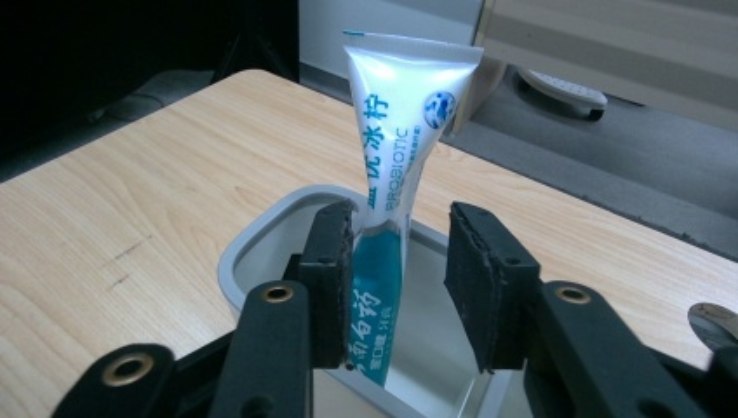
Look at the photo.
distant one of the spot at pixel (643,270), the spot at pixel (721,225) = The spot at pixel (721,225)
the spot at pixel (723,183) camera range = 143.2 cm
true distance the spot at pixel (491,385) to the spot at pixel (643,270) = 26.4 cm
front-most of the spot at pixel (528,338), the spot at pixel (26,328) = The spot at pixel (528,338)
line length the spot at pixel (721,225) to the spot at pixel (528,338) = 166.8 cm
